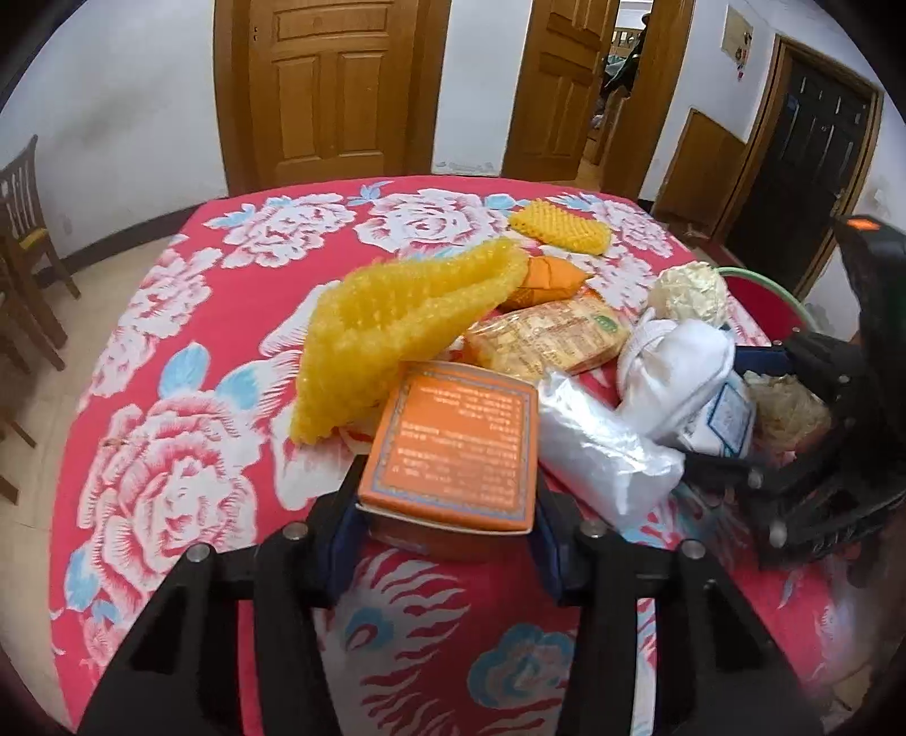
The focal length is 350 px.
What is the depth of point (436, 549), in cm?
10.0
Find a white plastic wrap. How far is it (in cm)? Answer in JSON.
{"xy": [618, 471], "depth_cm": 11.0}
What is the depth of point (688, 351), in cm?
11.0
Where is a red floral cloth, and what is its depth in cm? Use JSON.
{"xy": [180, 453], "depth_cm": 11.8}
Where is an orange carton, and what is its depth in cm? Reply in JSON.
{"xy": [448, 479], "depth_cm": 8.4}
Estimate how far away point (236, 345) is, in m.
0.162
